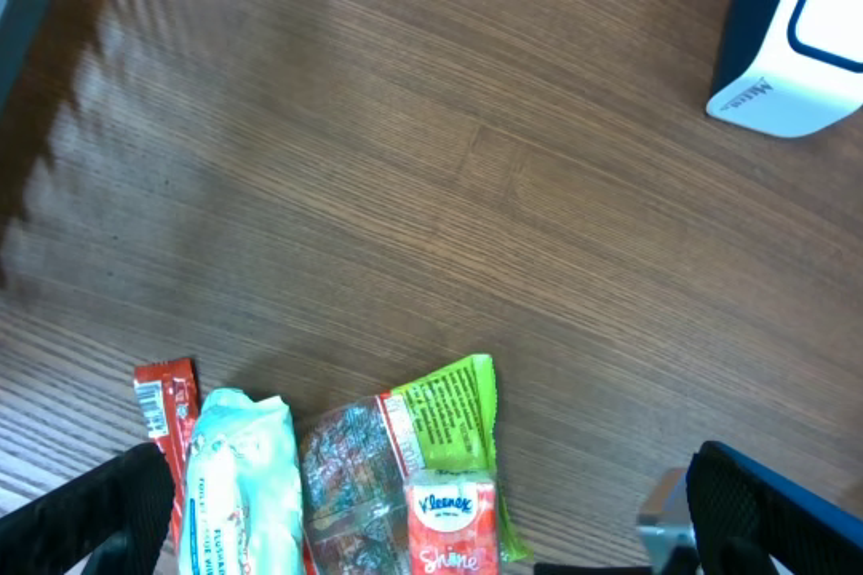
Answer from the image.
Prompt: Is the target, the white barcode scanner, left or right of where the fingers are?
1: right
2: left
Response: 1

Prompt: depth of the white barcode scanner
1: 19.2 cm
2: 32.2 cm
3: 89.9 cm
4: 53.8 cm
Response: 2

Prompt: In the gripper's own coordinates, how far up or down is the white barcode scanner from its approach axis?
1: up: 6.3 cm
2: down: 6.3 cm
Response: 1

